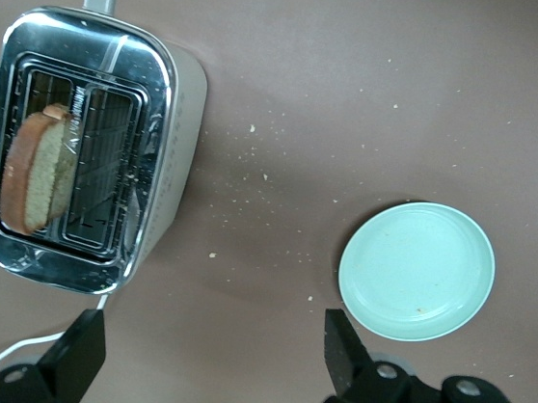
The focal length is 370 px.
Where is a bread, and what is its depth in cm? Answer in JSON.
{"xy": [40, 164], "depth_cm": 28.6}
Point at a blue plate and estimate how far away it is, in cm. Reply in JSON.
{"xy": [416, 268], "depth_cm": 50.3}
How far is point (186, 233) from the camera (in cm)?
52.2
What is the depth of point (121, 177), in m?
0.32
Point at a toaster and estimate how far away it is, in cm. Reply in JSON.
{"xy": [132, 89], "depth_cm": 30.3}
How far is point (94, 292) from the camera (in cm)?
34.6
